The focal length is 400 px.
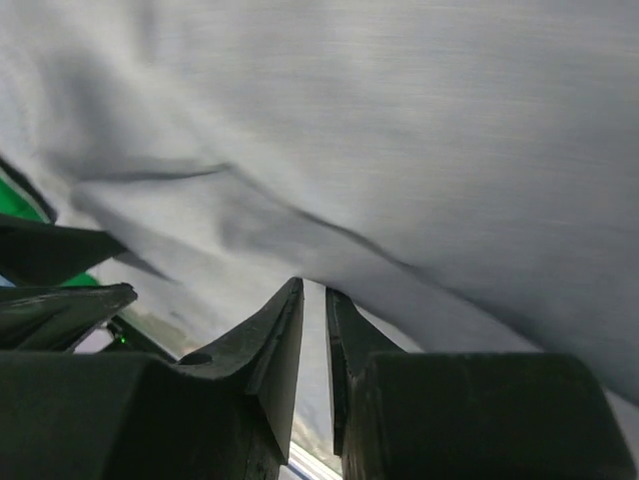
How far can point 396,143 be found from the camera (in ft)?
0.325

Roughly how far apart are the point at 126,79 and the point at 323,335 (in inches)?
5.34

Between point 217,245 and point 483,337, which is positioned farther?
point 217,245

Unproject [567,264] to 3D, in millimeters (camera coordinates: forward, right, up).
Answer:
(90, 58, -6)

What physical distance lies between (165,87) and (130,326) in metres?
0.465

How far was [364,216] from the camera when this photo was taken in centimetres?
11.7

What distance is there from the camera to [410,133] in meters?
0.096

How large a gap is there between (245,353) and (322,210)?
0.199 ft

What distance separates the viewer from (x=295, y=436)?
1.055ft

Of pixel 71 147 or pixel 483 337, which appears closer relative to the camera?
pixel 483 337

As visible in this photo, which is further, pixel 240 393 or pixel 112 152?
pixel 112 152

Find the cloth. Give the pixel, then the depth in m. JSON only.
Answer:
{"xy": [400, 119], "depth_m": 0.095}

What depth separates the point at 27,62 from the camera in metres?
0.218

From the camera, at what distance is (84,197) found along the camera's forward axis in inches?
10.34

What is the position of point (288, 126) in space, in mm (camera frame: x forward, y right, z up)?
(115, -9, 33)

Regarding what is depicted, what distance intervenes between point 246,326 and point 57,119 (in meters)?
0.224

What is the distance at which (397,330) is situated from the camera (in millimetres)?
141

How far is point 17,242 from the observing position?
0.845 ft
